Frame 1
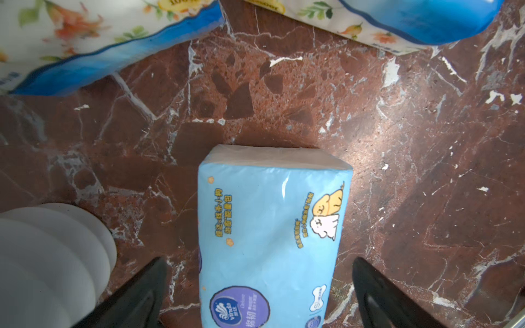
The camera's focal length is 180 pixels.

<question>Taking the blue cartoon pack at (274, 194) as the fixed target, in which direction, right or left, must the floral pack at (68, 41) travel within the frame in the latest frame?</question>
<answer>right</answer>
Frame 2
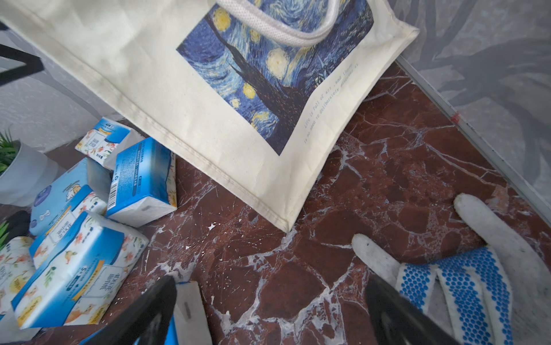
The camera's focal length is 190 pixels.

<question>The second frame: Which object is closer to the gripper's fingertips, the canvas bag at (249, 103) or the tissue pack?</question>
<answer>the canvas bag</answer>
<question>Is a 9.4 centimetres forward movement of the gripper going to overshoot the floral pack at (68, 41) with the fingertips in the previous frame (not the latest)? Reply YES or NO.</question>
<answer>YES</answer>
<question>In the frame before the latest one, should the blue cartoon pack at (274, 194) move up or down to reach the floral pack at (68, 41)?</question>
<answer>up</answer>
